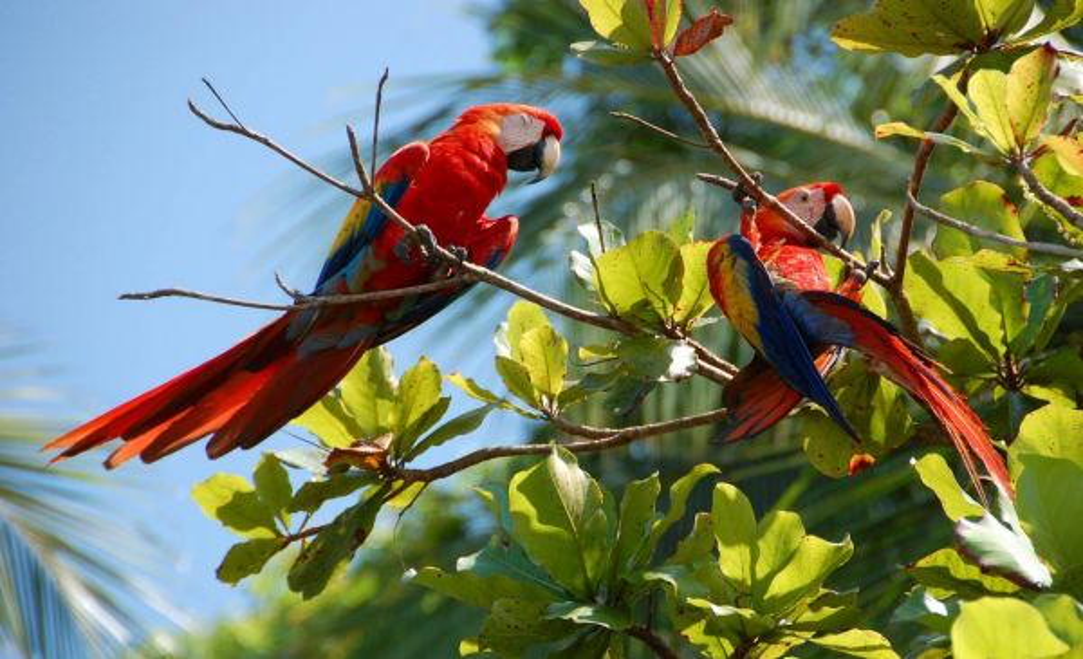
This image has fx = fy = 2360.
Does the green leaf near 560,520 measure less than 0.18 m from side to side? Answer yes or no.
Yes
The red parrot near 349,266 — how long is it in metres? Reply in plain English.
Best guess, 0.88 m.
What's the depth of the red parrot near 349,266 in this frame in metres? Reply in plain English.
It's roughly 3.84 m from the lens.
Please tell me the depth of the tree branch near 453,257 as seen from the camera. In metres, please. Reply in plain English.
Depth: 2.98 m.
